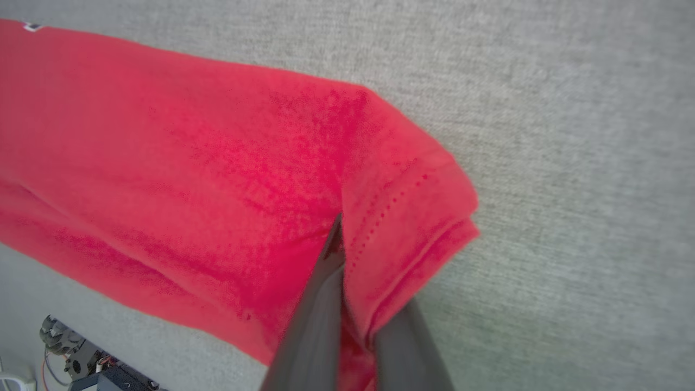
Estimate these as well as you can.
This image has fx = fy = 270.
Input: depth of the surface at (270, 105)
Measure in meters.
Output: Depth: 0.098 meters.
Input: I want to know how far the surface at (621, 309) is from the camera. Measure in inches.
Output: Depth: 3.2 inches.
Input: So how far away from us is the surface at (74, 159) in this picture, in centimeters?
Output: It's roughly 13.5 centimeters from the lens.
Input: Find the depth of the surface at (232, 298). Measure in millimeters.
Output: The depth is 115 millimeters.
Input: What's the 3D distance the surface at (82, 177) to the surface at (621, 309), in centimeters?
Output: I get 23.7 centimeters.
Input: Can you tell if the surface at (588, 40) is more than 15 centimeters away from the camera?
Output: Nope
